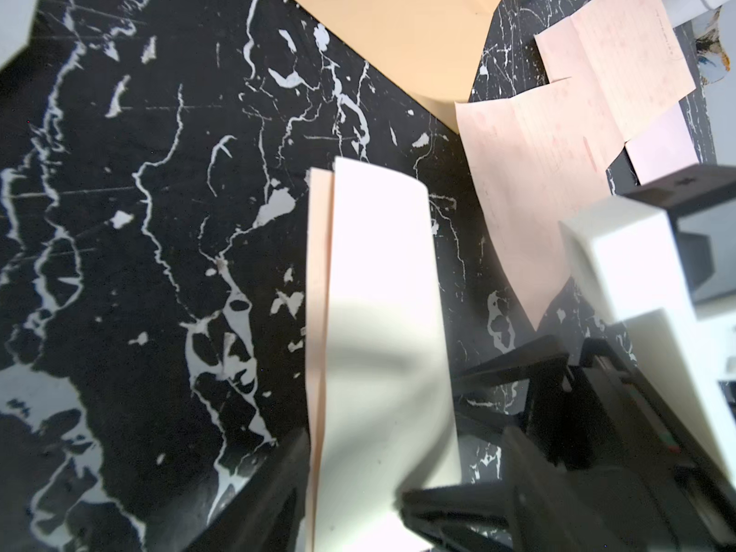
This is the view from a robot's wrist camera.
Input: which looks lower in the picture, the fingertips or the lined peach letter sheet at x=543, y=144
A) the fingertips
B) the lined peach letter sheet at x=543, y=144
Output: A
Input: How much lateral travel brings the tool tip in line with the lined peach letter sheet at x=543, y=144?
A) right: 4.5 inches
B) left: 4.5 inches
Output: A
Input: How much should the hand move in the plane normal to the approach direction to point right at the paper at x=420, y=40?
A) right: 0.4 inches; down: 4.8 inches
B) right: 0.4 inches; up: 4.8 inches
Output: B
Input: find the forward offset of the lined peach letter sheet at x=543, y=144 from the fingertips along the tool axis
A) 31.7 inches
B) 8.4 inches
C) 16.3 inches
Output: B
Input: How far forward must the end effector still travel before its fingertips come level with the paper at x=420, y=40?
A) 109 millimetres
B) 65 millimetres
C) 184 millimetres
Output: C
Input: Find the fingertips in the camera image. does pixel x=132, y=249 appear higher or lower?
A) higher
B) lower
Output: A
